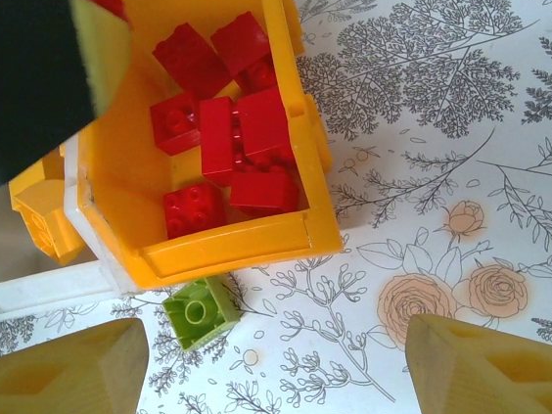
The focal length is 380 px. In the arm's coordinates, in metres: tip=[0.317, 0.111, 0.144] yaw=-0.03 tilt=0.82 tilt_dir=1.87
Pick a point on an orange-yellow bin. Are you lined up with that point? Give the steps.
Orange-yellow bin: at (240, 248)
Going straight down, the gripper lands at: (352, 324)
Error right in the image ≈ -0.049 m
Error up in the image ≈ 0.039 m
Image right, in the arm's axes = (cos(yaw), sin(yaw)) = (cos(-0.03), sin(-0.03)) = (1.000, -0.030)
Image up, in the arm's axes = (-sin(yaw), cos(yaw)) = (0.030, 1.000)
Move = error right × image right + error up × image up = -0.049 × (1.000, -0.030) + 0.039 × (0.030, 1.000) = (-0.048, 0.040) m
Target = tip + move = (0.317, 0.111) + (-0.048, 0.040) = (0.269, 0.151) m
Distance to move = √((-0.048)² + 0.040²) = 0.062 m
Lined up (within 0.02 m)? 0.062 ≥ 0.02, so no
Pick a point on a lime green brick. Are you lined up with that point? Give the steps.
Lime green brick: at (201, 313)
Going straight down, the gripper lands at: (352, 324)
Error right in the image ≈ -0.086 m
Error up in the image ≈ 0.006 m
Image right, in the arm's axes = (cos(yaw), sin(yaw)) = (cos(-0.03), sin(-0.03)) = (1.000, -0.030)
Image up, in the arm's axes = (-sin(yaw), cos(yaw)) = (0.030, 1.000)
Move = error right × image right + error up × image up = -0.086 × (1.000, -0.030) + 0.006 × (0.030, 1.000) = (-0.086, 0.009) m
Target = tip + move = (0.317, 0.111) + (-0.086, 0.009) = (0.231, 0.120) m
Distance to move = √((-0.086)² + 0.009²) = 0.086 m
Lined up (within 0.02 m)? 0.086 ≥ 0.02, so no
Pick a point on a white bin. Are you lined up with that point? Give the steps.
White bin: at (34, 292)
Going straight down, the gripper lands at: (352, 324)
Error right in the image ≈ -0.188 m
Error up in the image ≈ 0.020 m
Image right, in the arm's axes = (cos(yaw), sin(yaw)) = (cos(-0.03), sin(-0.03)) = (1.000, -0.030)
Image up, in the arm's axes = (-sin(yaw), cos(yaw)) = (0.030, 1.000)
Move = error right × image right + error up × image up = -0.188 × (1.000, -0.030) + 0.020 × (0.030, 1.000) = (-0.187, 0.026) m
Target = tip + move = (0.317, 0.111) + (-0.187, 0.026) = (0.130, 0.137) m
Distance to move = √((-0.187)² + 0.026²) = 0.189 m
Lined up (within 0.02 m)? 0.189 ≥ 0.02, so no
